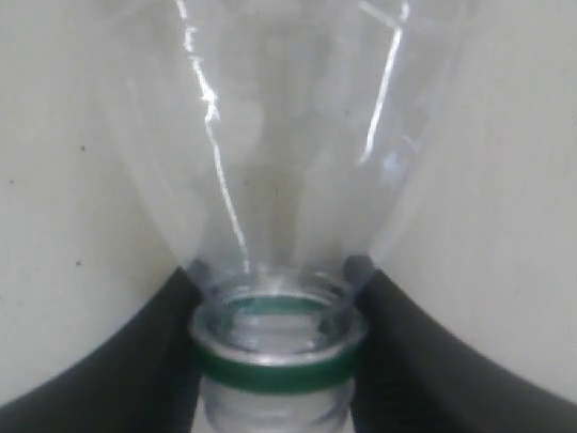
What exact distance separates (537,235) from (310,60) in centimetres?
7.0

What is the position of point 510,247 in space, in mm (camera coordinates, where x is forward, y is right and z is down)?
(132, 54, 8)

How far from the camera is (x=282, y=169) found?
0.135 m

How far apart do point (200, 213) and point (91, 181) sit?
1.09 inches

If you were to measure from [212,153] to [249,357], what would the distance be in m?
0.055

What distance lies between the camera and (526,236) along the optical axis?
13.2 cm

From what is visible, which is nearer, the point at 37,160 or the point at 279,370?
the point at 279,370

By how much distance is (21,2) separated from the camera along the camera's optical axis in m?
0.119

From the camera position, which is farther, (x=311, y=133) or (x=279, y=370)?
(x=311, y=133)

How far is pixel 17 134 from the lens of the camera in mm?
124

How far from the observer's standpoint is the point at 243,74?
129 mm

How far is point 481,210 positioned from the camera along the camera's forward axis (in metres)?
0.130

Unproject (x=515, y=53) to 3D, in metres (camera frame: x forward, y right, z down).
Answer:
(0.125, 0.053, -0.038)

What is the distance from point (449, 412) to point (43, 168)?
0.103 m

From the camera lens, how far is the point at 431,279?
0.133m

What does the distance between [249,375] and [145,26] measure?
3.33 inches

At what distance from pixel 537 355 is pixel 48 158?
0.427ft

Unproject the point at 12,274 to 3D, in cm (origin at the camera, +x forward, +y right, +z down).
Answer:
(12.9, -6.8, 1.4)

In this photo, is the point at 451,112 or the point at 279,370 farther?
the point at 451,112

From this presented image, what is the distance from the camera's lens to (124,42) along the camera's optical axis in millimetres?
126

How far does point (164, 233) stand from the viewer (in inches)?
5.19
